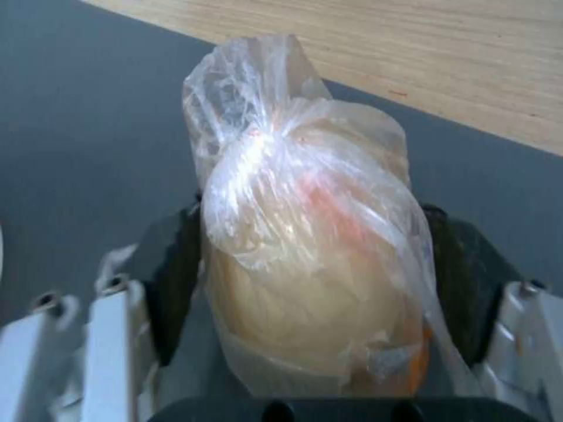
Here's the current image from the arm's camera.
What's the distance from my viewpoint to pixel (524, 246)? 5 inches.
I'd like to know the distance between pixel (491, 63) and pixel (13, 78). 14 inches.
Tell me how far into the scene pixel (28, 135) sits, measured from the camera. 7 inches.
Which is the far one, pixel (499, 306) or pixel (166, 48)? Pixel (166, 48).
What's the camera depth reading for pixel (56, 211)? 6 inches.
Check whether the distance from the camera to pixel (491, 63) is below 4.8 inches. No.
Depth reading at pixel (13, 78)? 8 inches.
